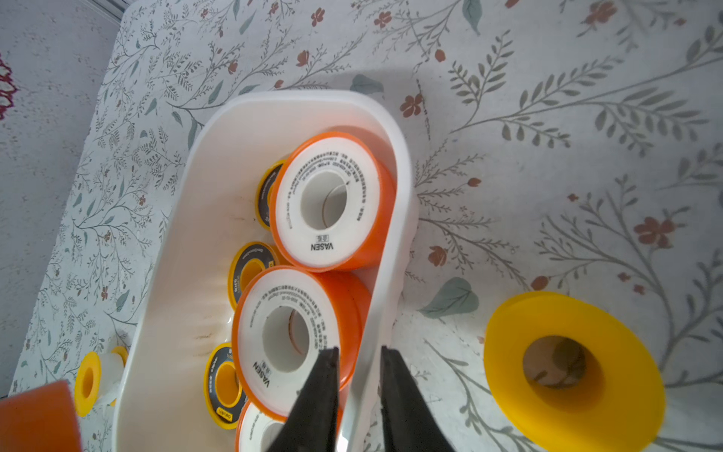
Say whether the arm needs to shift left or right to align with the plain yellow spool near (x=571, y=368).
Right
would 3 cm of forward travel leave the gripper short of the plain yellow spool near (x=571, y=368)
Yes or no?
No
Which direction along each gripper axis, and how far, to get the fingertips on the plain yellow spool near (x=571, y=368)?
Right by 10.1 cm, down by 2.5 cm, forward by 1.7 cm
